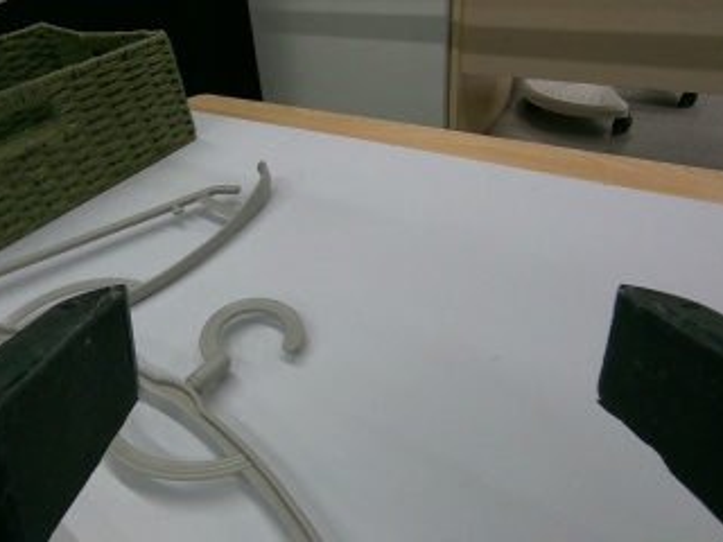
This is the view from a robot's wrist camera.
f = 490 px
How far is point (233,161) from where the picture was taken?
51.3 cm
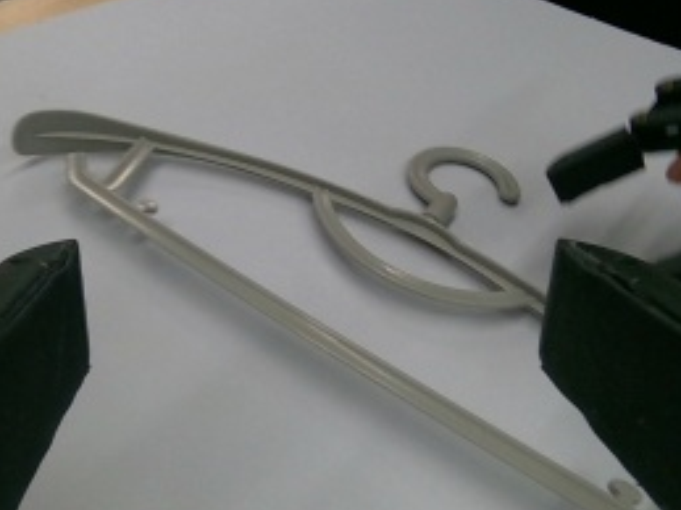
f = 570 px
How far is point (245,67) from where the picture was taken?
40.1 cm
